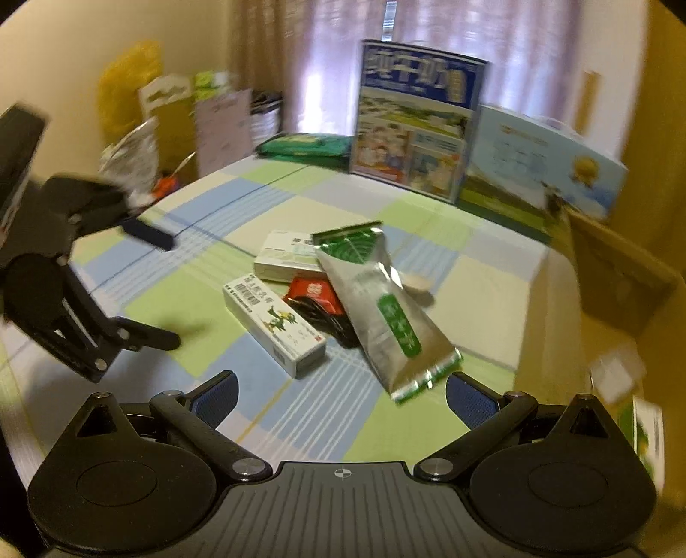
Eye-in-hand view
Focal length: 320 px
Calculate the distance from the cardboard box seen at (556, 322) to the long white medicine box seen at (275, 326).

23.9 centimeters

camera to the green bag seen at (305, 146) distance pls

60.2 centimeters

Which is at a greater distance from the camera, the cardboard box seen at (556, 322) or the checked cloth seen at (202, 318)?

the checked cloth

